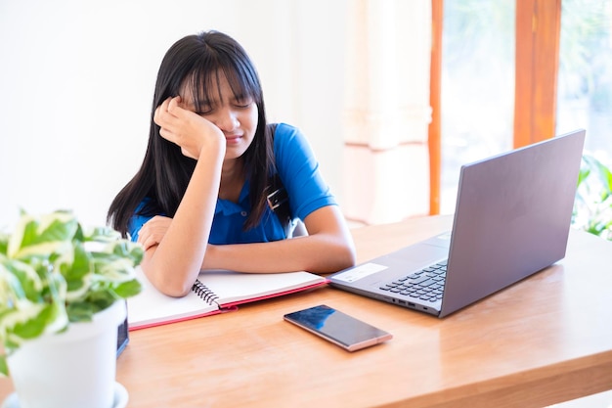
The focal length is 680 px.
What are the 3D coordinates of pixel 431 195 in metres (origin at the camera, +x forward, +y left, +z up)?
(2.97, -0.55, 0.04)

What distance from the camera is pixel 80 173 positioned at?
2.79 m

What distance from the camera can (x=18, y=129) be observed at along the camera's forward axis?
266 cm

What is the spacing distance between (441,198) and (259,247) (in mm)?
1812

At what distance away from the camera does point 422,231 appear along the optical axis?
5.15 feet

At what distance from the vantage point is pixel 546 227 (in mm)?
1225

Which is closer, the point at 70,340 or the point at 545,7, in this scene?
the point at 70,340

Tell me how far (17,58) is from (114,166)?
56 centimetres

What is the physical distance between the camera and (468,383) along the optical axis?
0.85 meters

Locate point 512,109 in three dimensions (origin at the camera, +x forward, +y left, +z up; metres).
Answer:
(2.58, -0.79, 0.36)

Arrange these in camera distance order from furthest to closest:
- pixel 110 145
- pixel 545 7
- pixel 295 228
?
1. pixel 110 145
2. pixel 545 7
3. pixel 295 228

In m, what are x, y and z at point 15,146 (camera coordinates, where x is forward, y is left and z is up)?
(2.66, 1.15, 0.23)

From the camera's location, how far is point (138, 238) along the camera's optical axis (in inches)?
54.0

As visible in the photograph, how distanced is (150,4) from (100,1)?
20 cm

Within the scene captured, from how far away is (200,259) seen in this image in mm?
1229

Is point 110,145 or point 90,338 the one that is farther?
point 110,145

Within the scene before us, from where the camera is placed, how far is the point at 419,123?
2734 millimetres

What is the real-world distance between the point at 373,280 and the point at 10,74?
2002 millimetres

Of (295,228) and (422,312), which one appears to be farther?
(295,228)

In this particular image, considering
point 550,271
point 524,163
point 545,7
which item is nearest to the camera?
point 524,163

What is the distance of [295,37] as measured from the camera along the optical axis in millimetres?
3119

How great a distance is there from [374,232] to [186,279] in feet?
1.83

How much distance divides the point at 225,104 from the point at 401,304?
1.88 ft
